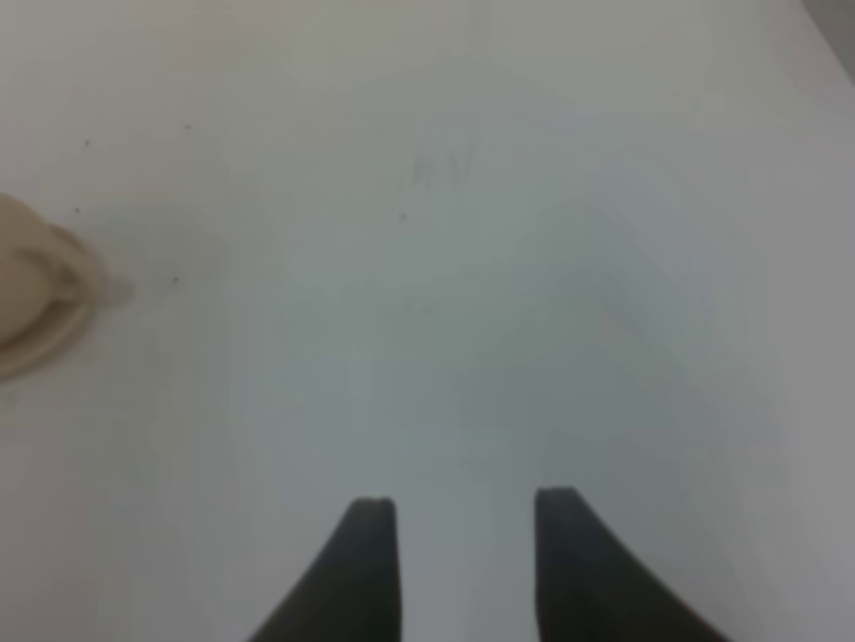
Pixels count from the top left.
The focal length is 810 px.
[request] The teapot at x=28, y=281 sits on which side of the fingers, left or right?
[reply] left
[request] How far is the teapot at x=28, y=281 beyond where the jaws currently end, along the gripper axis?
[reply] 29.9 cm
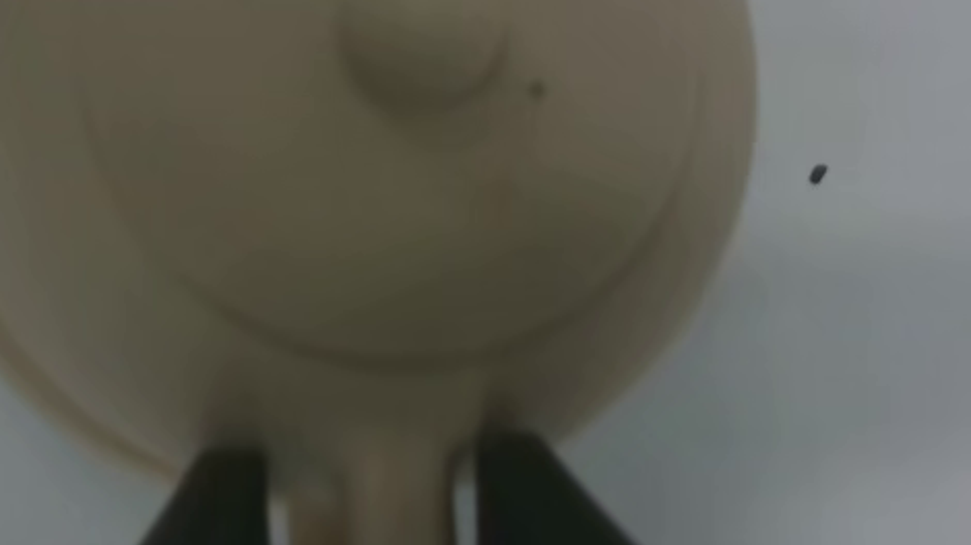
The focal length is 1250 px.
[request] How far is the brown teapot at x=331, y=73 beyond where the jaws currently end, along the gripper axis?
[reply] 5.6 cm
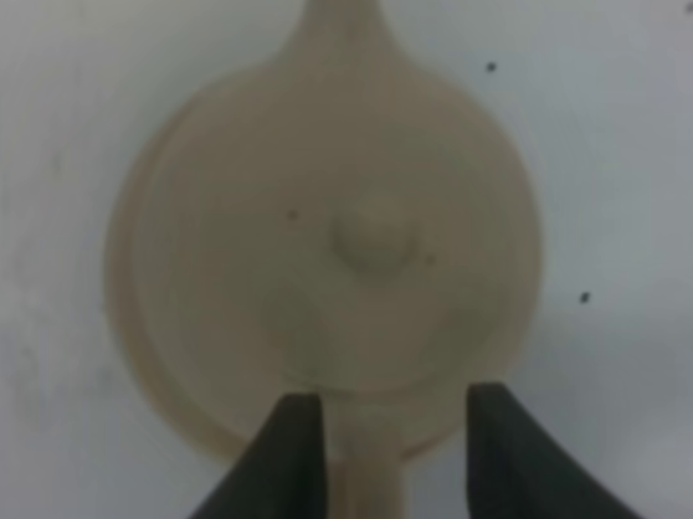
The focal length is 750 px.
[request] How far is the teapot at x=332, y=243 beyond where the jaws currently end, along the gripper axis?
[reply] 8.9 cm
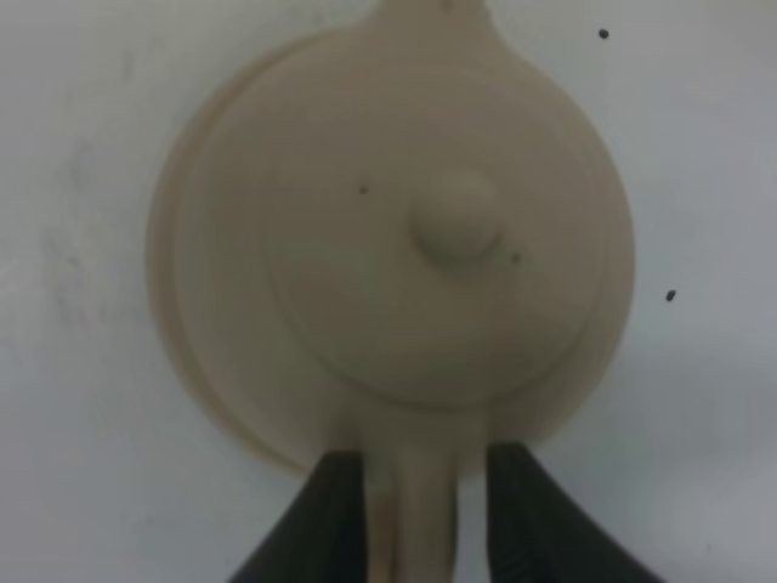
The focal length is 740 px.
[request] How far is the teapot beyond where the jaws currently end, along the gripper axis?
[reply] 4.5 cm
